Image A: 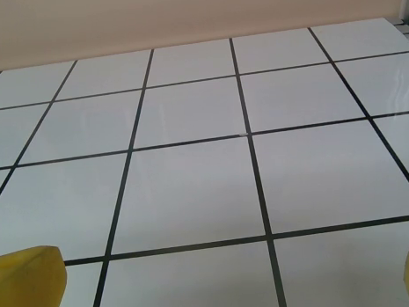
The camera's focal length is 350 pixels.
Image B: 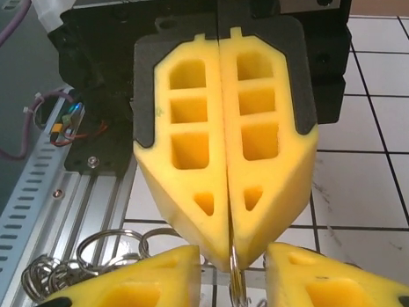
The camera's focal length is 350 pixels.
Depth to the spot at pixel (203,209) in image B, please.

The camera is separated from the spot at pixel (203,209) in image B by 9.3 centimetres.

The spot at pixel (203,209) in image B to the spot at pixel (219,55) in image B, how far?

As the crow flies, the spot at pixel (203,209) in image B to the spot at pixel (219,55) in image B is 4.6 centimetres.

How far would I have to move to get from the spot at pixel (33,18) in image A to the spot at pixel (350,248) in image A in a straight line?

The real-world distance between the spot at pixel (33,18) in image A and the spot at pixel (350,248) in image A is approximately 46.6 centimetres.

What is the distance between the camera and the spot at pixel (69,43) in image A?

The range from the camera to the spot at pixel (69,43) in image A is 47.8 centimetres.

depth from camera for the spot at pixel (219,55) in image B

The spot at pixel (219,55) in image B has a depth from the camera of 10.2 centimetres.

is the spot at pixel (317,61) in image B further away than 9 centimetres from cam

Yes.

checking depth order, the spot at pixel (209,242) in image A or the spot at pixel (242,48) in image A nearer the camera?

Of the spot at pixel (209,242) in image A and the spot at pixel (242,48) in image A, nearest the camera position is the spot at pixel (209,242) in image A.

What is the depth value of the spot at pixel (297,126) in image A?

The distance from the camera to the spot at pixel (297,126) in image A is 28.3 centimetres.

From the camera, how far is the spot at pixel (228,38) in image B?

The spot at pixel (228,38) in image B is at a depth of 10.4 centimetres.

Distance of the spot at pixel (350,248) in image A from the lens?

From where the picture was taken, the spot at pixel (350,248) in image A is about 19.5 centimetres away.

